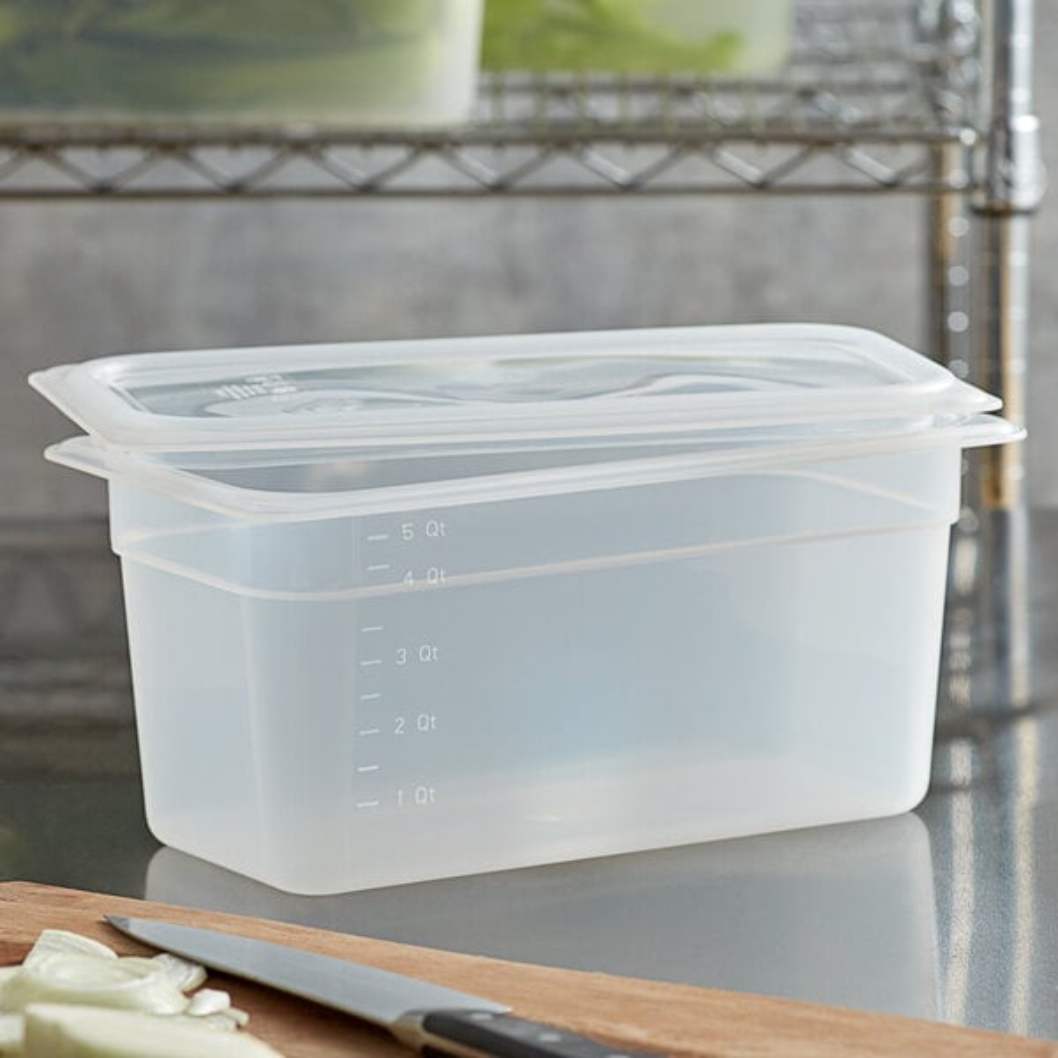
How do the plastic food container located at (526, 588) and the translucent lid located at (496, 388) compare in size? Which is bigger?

The translucent lid.

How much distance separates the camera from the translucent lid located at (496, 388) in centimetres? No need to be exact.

Estimated at 116 cm.

